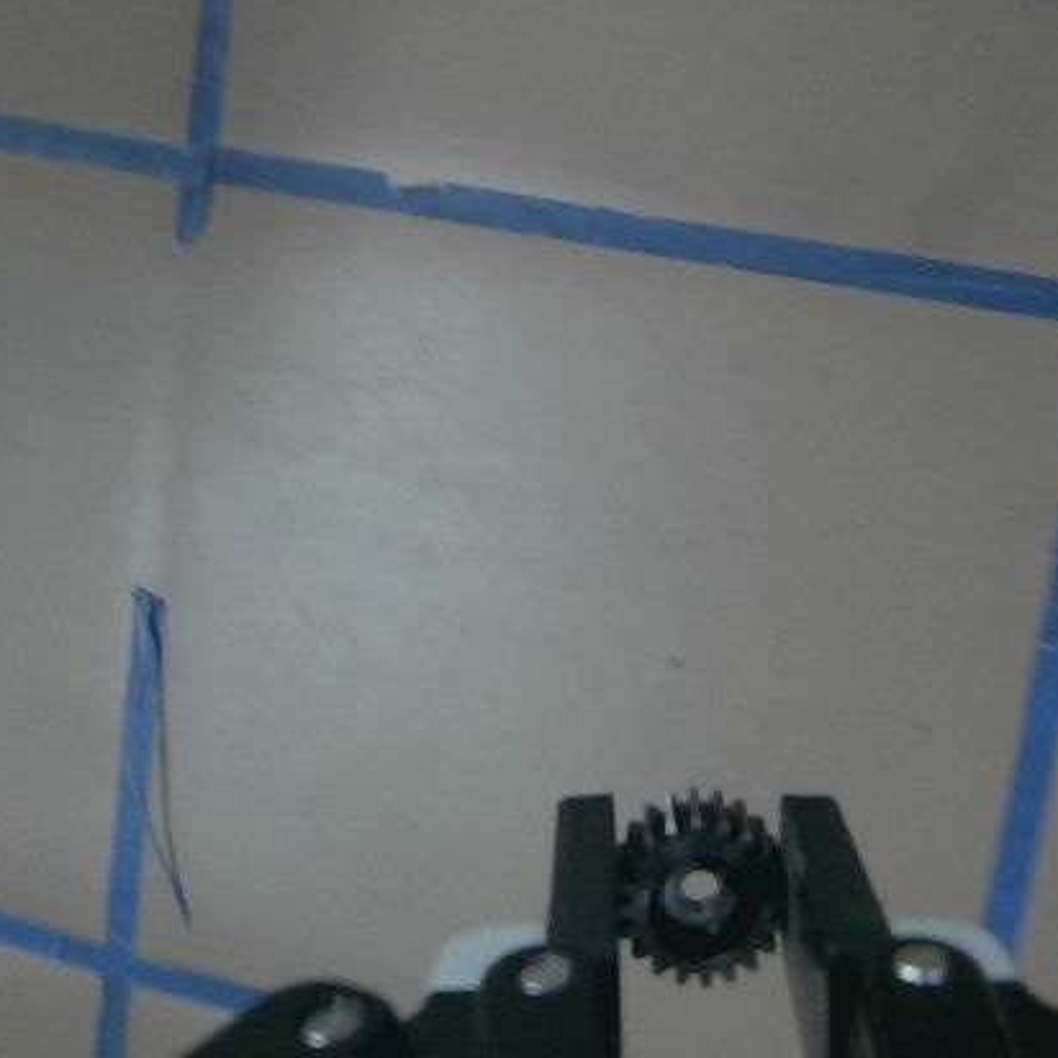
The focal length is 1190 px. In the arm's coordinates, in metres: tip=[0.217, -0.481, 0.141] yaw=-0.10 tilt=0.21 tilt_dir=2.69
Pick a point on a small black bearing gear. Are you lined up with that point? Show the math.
Small black bearing gear: pixel (702, 879)
Going straight down, the gripper lands at: (696, 871)
Gap right in the picture: about 0.002 m
Gap up in the picture: about 0.003 m
Picture right, in the arm's axes = (cos(yaw), sin(yaw)) = (cos(-0.10), sin(-0.10)) = (0.995, -0.100)
Picture up, in the arm's axes = (-sin(yaw), cos(yaw)) = (0.100, 0.995)
Move = gap right * picture right + gap up * picture up = 0.002 * (0.995, -0.100) + 0.003 * (0.100, 0.995) = (0.002, 0.003) m
Goal = tip + move = (0.217, -0.481) + (0.002, 0.003) = (0.219, -0.478) m
Distance to move = sqrt(0.002^2 + 0.003^2) = 0.004 m
Lined up (within 0.02 m)? 0.004 < 0.02, so yes
